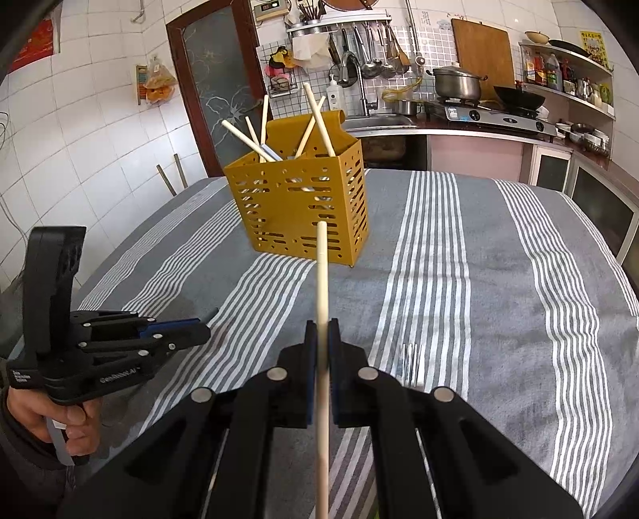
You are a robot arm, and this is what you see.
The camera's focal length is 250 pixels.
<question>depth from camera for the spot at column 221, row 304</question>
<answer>27.5 cm from the camera.</answer>
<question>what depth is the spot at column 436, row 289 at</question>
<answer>I'd say 23.1 cm.</answer>
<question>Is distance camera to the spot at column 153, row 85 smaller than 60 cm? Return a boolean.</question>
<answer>false</answer>
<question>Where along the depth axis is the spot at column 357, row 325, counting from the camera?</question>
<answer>Roughly 22.1 cm from the viewpoint.</answer>
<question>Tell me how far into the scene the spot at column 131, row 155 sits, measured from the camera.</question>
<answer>Looks like 114.4 cm.</answer>
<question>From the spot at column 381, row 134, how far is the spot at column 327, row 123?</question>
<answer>73.9 cm or so.</answer>
